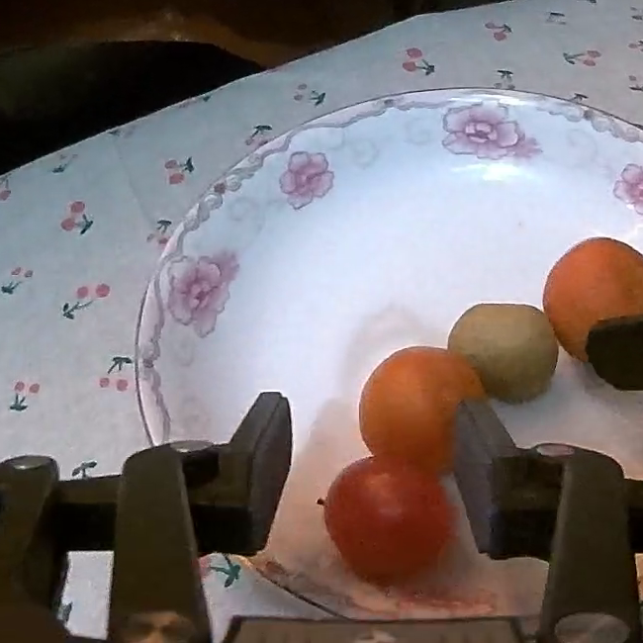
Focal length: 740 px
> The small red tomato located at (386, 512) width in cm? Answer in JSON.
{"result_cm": 2.5}
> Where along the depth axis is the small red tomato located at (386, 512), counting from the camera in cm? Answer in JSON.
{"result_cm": 14.2}
